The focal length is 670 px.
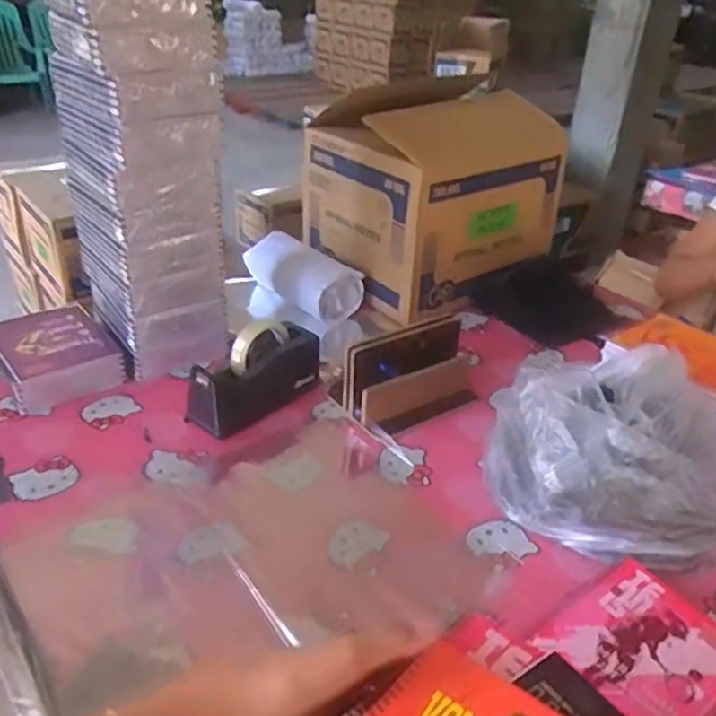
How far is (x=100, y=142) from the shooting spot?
917 millimetres

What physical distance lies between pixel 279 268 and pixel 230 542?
66.0 centimetres

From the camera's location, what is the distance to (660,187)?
7.824 feet

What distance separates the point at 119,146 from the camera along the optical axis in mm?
912

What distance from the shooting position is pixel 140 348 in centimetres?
105.2

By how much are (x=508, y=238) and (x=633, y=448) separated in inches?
28.76

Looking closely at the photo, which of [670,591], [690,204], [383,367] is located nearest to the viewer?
[670,591]

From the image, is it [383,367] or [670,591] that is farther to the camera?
[383,367]

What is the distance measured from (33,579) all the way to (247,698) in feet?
1.46

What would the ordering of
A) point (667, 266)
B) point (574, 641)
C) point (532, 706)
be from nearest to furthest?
point (532, 706)
point (574, 641)
point (667, 266)

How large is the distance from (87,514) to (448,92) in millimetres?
1098

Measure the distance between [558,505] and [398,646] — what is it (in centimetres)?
40.6

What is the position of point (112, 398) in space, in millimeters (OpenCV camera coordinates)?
(-375, 62, 1031)

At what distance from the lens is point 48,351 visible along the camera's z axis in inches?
40.54

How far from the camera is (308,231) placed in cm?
145.9

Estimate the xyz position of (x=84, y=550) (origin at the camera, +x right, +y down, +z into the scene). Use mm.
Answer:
(-316, 223, 780)

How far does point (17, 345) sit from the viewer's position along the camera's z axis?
1.04 m

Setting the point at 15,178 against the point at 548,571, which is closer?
the point at 548,571

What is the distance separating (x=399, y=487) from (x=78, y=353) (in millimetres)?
539

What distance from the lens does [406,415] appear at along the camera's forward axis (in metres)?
1.01

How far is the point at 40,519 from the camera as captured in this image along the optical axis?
80.9 cm

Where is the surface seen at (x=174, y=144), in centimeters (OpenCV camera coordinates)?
(-25.5, -29.6, 93.7)

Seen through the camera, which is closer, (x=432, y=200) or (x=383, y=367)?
(x=383, y=367)
